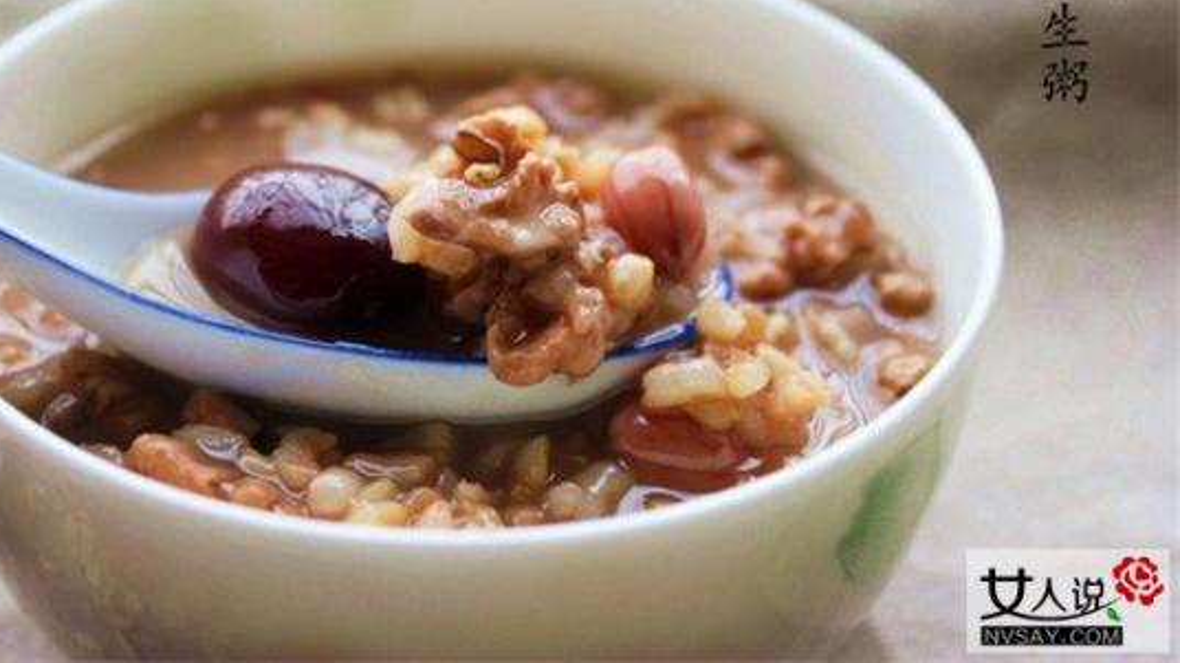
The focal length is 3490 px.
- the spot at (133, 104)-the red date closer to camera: red date
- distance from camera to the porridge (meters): 0.360
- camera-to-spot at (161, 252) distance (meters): 0.388
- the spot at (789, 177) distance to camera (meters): 0.420
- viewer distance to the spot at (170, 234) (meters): 0.390
